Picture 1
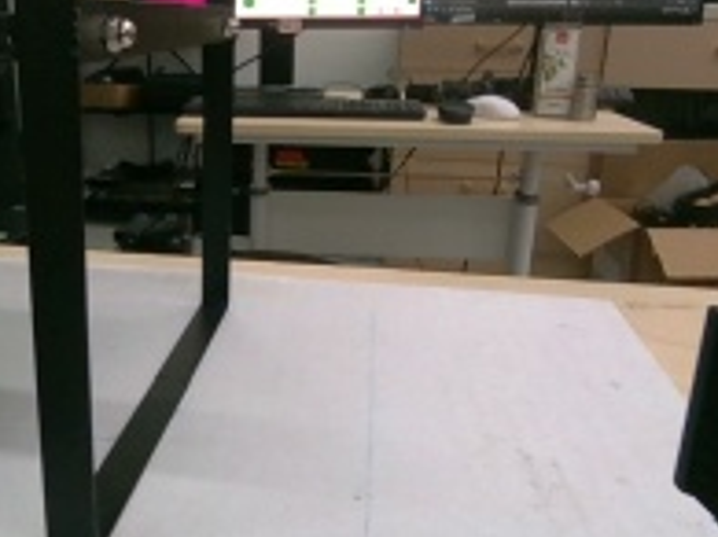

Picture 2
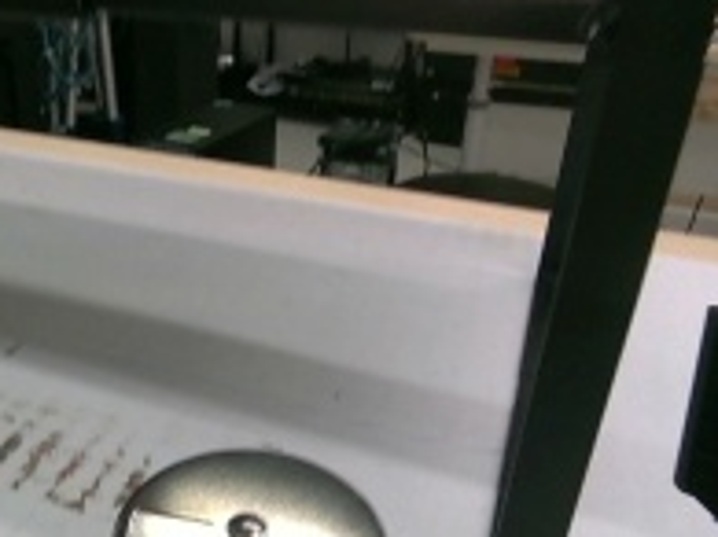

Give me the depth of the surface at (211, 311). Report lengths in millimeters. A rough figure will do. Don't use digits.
Three hundred thirty-eight millimetres
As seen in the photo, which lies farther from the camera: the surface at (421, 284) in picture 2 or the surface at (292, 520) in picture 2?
The surface at (421, 284) in picture 2
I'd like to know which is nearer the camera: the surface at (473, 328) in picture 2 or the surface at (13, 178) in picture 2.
The surface at (473, 328) in picture 2
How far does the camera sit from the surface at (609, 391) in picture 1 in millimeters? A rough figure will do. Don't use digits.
Three hundred fifty-two millimetres
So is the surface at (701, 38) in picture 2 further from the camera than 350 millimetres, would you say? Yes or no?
No
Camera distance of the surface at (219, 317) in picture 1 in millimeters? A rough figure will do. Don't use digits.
Three hundred ninety-four millimetres
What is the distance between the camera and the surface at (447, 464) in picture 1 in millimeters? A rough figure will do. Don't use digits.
Two hundred eighty-four millimetres
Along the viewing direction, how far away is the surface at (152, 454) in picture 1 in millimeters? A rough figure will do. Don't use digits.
Two hundred seventy millimetres
